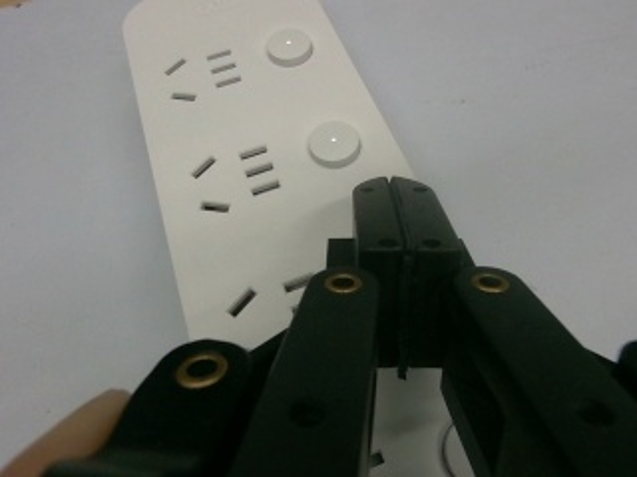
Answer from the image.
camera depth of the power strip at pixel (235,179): 127 millimeters
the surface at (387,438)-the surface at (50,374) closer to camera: the surface at (387,438)
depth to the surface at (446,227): 86 millimeters
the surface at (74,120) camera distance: 185 millimeters
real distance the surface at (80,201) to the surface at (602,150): 193 millimeters
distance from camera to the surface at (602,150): 150 millimeters
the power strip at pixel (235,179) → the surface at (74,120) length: 101 millimeters
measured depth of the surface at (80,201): 166 millimeters
